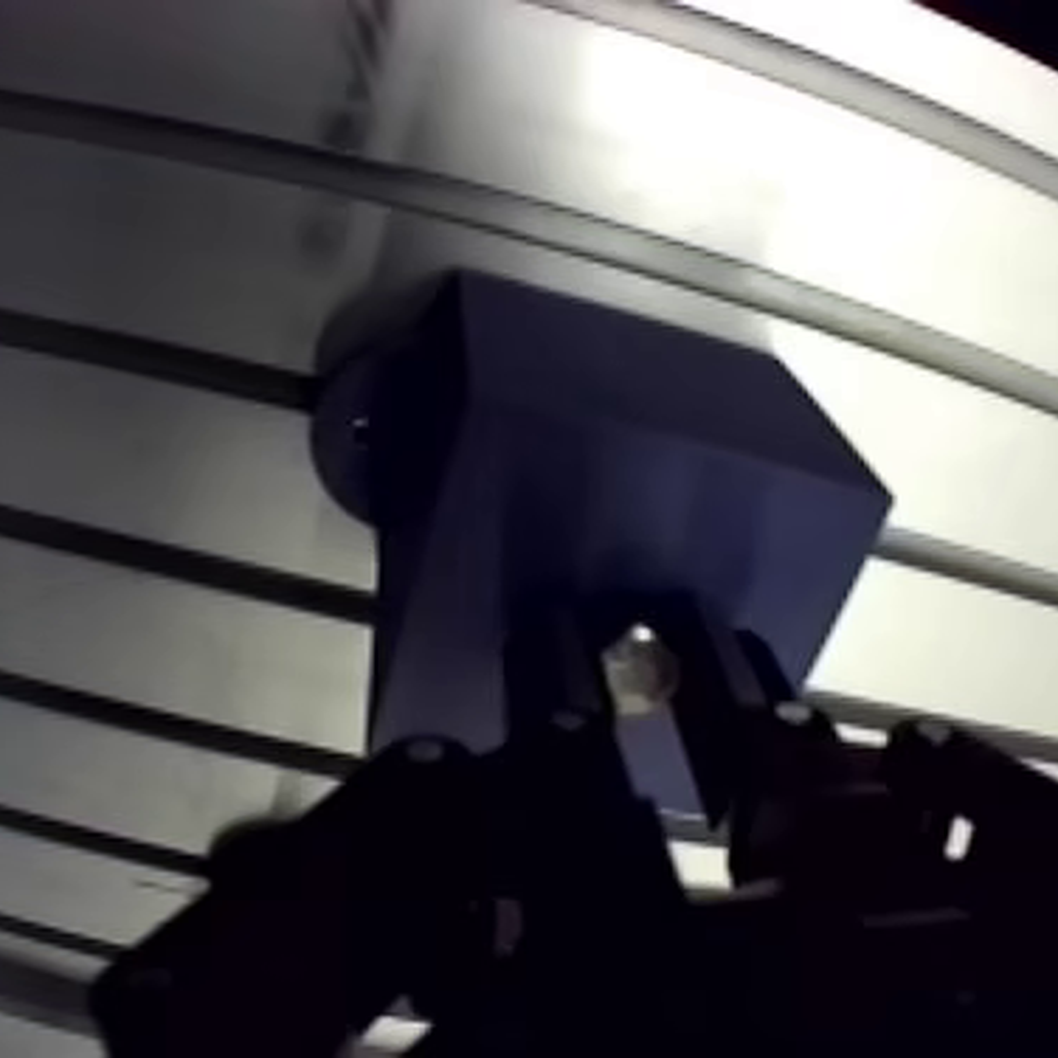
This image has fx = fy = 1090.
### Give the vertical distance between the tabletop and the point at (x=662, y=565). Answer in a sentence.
Its height is 2.9 inches.

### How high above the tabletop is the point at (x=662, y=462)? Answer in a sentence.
Its height is 2.8 inches.

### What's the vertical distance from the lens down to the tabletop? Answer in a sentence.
The camera is at 8.9 inches.

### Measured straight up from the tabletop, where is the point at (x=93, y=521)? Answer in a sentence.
Its height is 0.0 inches.

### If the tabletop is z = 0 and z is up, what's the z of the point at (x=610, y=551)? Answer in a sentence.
Its height is 2.9 inches.

